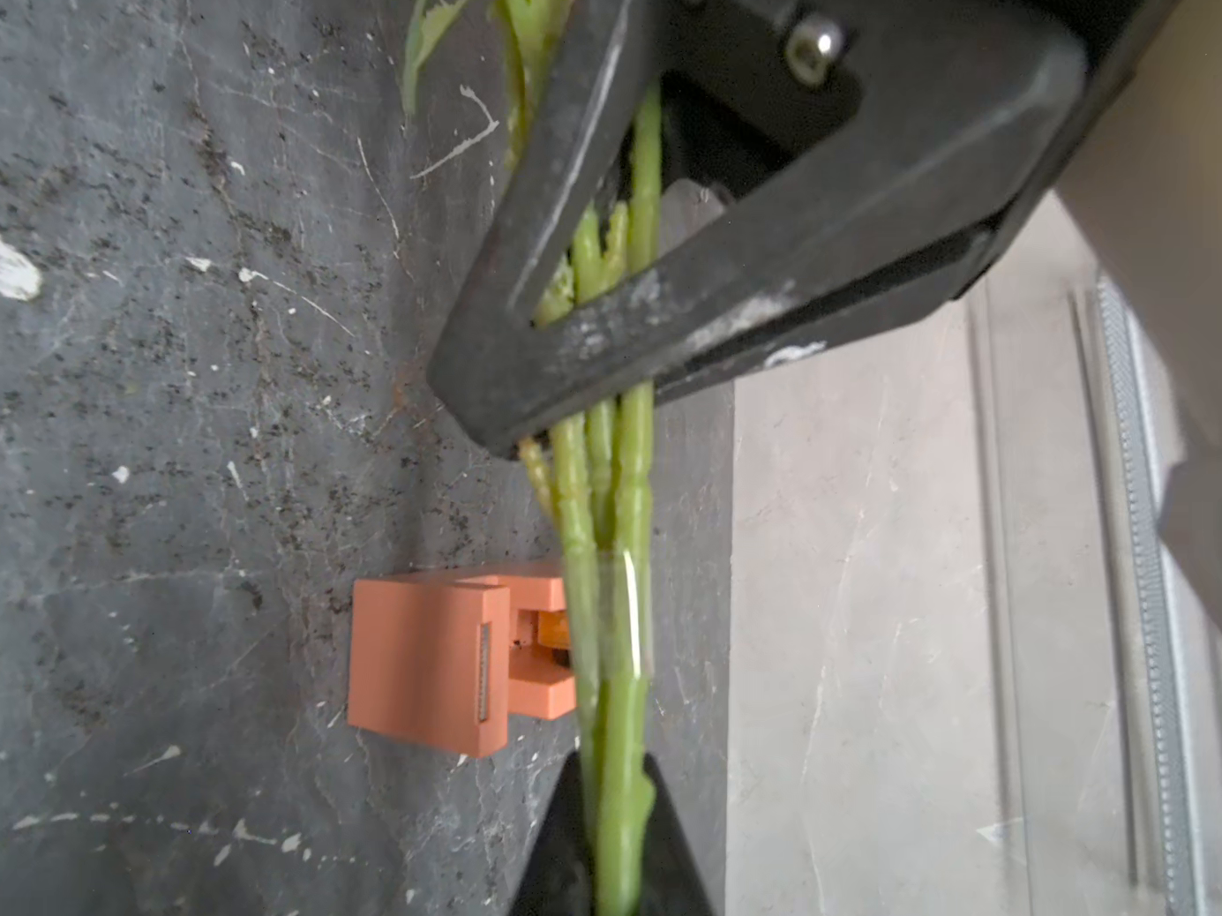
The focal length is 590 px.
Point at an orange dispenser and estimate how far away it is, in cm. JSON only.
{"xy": [454, 634], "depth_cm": 16.9}
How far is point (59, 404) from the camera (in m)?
0.129
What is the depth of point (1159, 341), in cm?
8.6
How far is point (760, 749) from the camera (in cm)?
54.3
